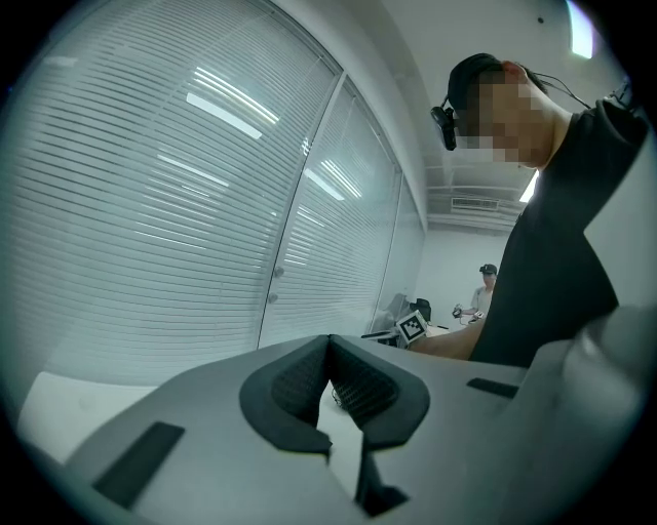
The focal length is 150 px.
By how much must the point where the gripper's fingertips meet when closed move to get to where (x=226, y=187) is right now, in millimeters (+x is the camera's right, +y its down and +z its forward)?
(-326, -283, 290)

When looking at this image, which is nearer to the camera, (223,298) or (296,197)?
(223,298)

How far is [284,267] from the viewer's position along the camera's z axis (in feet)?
2.011

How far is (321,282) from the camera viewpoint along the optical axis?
2.646ft

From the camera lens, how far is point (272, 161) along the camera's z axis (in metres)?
0.492

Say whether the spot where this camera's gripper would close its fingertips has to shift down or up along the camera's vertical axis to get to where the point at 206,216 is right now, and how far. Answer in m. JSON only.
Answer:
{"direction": "up", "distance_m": 0.184}

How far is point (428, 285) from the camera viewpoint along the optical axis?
3073mm

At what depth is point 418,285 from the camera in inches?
125.29

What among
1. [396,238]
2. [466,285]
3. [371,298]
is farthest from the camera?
[466,285]

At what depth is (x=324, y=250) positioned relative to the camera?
78.6 centimetres

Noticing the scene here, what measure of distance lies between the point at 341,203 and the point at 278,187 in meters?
0.387

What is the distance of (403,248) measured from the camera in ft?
6.250

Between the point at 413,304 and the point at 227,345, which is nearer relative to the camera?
the point at 227,345

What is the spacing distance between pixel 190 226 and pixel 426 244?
12.620 feet

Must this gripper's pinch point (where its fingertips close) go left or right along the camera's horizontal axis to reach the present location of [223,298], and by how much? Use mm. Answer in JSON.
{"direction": "left", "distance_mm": 359}

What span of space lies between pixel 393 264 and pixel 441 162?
2180 millimetres

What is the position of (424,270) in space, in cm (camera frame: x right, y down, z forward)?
(212.5, 19.7, 315.0)

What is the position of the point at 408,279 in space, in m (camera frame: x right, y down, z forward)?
(1.311, 0.301, 2.415)

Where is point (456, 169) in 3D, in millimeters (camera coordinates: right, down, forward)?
(2258, -1640, 2058)

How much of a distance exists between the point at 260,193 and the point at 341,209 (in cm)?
46.2

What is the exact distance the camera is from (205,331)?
1.332ft

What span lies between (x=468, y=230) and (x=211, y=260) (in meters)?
4.187

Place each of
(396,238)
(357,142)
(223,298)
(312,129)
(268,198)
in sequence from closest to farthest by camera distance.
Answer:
(223,298) < (268,198) < (312,129) < (357,142) < (396,238)

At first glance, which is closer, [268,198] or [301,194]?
[268,198]

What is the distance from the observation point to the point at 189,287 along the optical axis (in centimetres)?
36.3

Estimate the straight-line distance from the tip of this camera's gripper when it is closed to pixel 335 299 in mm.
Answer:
832

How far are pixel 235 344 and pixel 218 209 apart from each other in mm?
480
